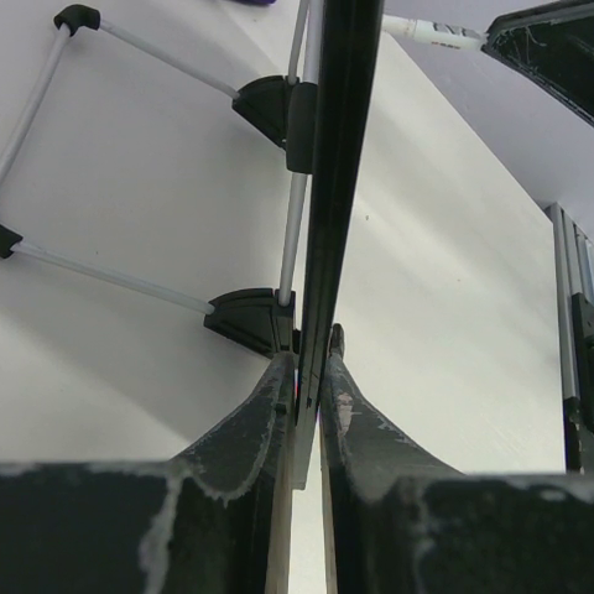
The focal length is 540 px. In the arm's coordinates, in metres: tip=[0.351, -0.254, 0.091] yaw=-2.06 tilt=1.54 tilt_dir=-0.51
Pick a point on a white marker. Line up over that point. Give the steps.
White marker: at (434, 34)
Going straight down, the gripper lands at: (169, 458)
Offset right in the picture ≈ 0.055 m
Offset up in the picture ≈ 0.197 m
Picture right, in the arm's axes = (cos(yaw), sin(yaw)) = (cos(-2.06), sin(-2.06)) = (-0.470, -0.883)
Picture up, in the arm's axes = (-sin(yaw), cos(yaw)) = (0.883, -0.470)
Move = offset right × picture right + offset up × picture up = 0.055 × (-0.470, -0.883) + 0.197 × (0.883, -0.470) = (0.148, -0.141) m
Goal = tip + move = (0.351, -0.254) + (0.148, -0.141) = (0.499, -0.395) m
Distance to move = √(0.148² + (-0.141)²) = 0.204 m
Lined up to begin with (within 0.02 m)? 0.204 ≥ 0.02, so no
